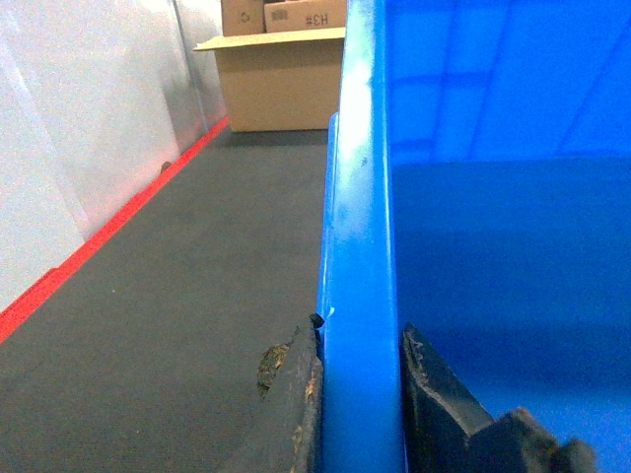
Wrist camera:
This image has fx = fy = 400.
Can you tell me which is farther away, the white wall near (80, 127) or the box near (493, 245)?
the white wall

Along the viewing direction, how far away is the surface at (575, 348)? A rough figure will do.
about 24 cm

Estimate how far from the lens the surface at (241, 127) is. A rough figure will do.
about 115 cm

whether the surface at (386, 203) is farther from the viewer than the surface at (262, 187)
(yes/no)
no

How far away does the surface at (309, 22) sit from the point where this was shot? A rough figure will do.
about 100 cm

What depth would a depth sensor at the camera report for the surface at (371, 314)? A rough figure will do.
about 9 cm

depth of the surface at (462, 150)
A rough figure will do.
about 30 cm

